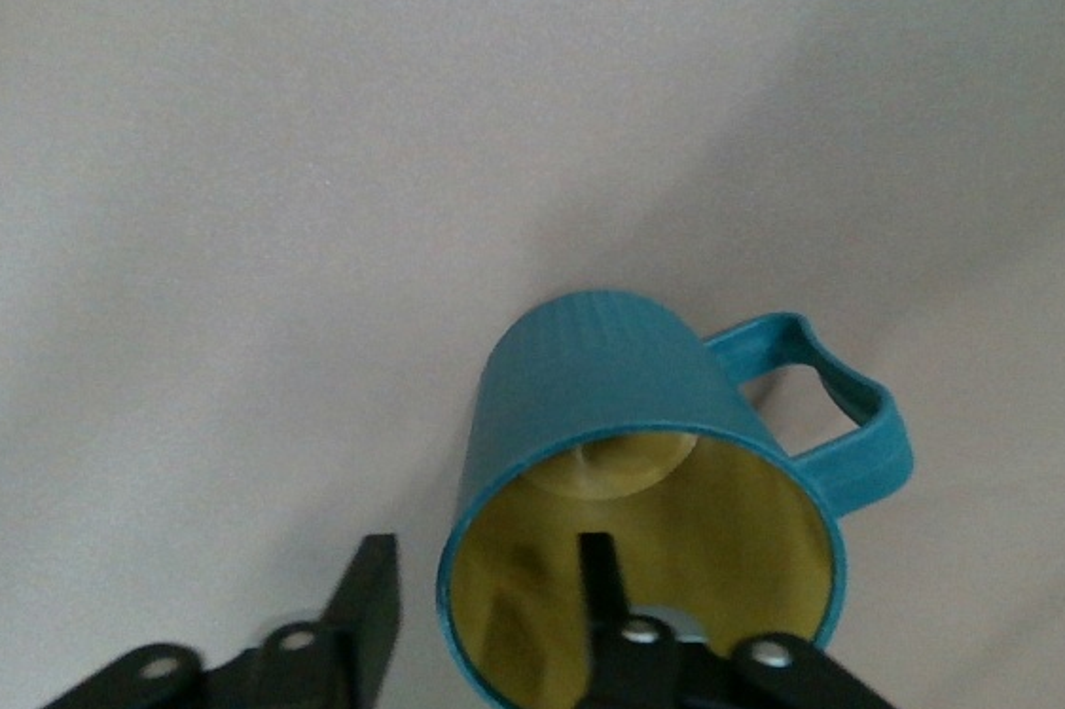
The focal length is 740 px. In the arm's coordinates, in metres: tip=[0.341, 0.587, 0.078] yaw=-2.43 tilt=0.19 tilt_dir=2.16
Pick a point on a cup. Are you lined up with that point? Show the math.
Cup: at (609, 412)
Spot straight below the gripper: (506, 413)
Gap right in the picture ≈ 0.025 m
Gap up in the picture ≈ 0.043 m
Picture right, in the arm's axes = (cos(yaw), sin(yaw)) = (cos(-2.43), sin(-2.43)) = (-0.757, -0.653)
Picture up, in the arm's axes = (-sin(yaw), cos(yaw)) = (0.653, -0.757)
Move = gap right * picture right + gap up * picture up = 0.025 * (-0.757, -0.653) + 0.043 * (0.653, -0.757) = (0.009, -0.049) m
Goal = tip + move = (0.341, 0.587) + (0.009, -0.049) = (0.350, 0.538) m
Distance to move = sqrt(0.009^2 + (-0.049)^2) = 0.050 m
Lined up (within 0.02 m)? 0.050 >= 0.02, so no
